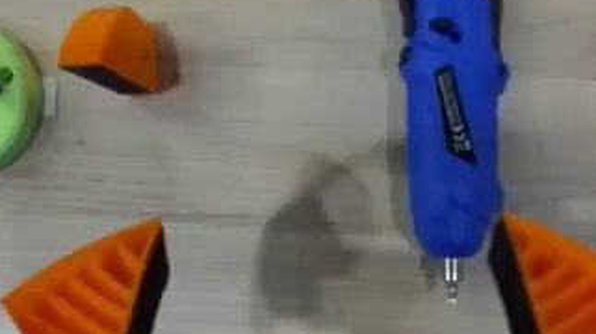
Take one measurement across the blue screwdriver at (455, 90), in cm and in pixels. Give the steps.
Physical size ≈ 4.9 cm
Edge pixels: (407, 94), (503, 87)
Apparent size = √((503 - 407)² + (94 - 87)²) = 96 px
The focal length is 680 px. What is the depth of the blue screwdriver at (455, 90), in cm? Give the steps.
Distance from the camera = focal length × physical size / apparent size = 680 × 4.9 / 96 = 34.7 cm
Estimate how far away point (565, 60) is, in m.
0.374
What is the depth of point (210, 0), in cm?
38.5
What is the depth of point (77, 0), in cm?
38.9
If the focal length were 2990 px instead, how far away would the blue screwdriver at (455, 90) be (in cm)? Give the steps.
Distance from the camera = focal length × physical size / apparent size = 2990 × 4.9 / 96 = 152.6 cm
